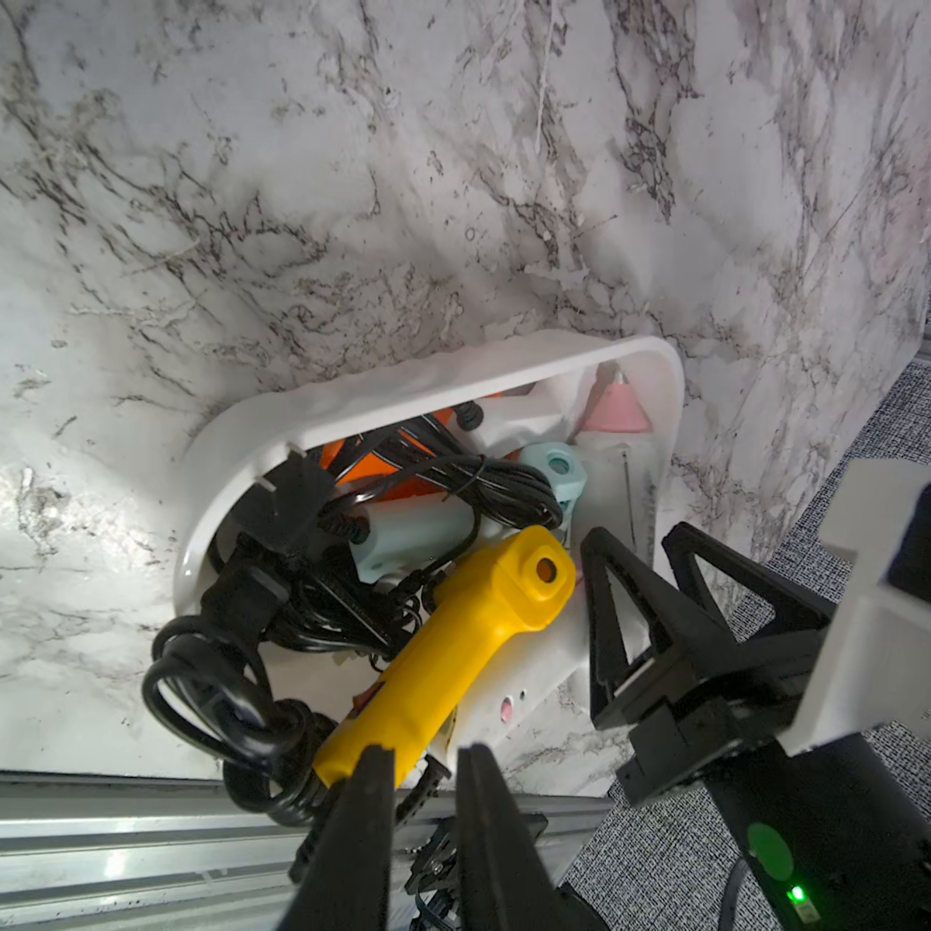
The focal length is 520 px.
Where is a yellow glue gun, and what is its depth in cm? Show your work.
Pixel: (507, 593)
Edge pixels: (327, 784), (555, 539)
Apparent span = √((555 - 327)² + (784 - 539)²) = 335 px
Real span ≈ 10.0 cm
Depth = focal length · real span / apparent span = 520 · 10.0 / 335 = 15.5 cm
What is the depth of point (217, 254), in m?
0.17
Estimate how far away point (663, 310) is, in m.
0.33
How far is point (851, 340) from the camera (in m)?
0.52
